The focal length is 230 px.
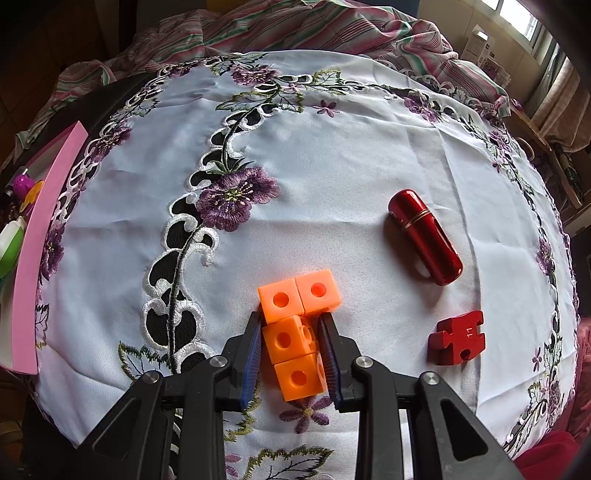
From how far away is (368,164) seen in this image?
0.589ft

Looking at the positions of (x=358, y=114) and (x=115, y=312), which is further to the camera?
(x=358, y=114)

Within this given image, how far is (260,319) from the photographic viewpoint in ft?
0.376

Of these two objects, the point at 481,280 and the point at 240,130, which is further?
the point at 240,130

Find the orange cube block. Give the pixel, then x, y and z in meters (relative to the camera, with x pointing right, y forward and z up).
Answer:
(294,325), at (0.002, 0.108, -0.033)

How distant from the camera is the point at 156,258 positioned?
5.34 inches

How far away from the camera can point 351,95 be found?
221mm

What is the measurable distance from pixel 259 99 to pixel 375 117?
0.132 metres

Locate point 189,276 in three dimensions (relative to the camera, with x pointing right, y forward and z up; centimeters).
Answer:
(-6.4, 13.4, -1.2)

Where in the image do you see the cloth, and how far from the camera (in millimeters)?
[332,159], 179 millimeters

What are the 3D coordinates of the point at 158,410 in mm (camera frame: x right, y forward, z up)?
(-44, 53, -50)

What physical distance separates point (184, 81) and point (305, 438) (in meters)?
0.412

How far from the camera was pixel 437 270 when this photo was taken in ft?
0.434

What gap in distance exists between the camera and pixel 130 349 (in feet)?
0.363

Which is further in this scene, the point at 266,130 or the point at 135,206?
the point at 266,130

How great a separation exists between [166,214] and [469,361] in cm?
25.4

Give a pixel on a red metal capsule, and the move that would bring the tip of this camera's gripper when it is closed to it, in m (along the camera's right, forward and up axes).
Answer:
[425,236], offset (0.091, 0.006, 0.051)

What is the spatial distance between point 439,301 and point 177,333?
0.178 metres

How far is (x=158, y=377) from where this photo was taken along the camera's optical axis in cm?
6.5

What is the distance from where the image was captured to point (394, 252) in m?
0.150
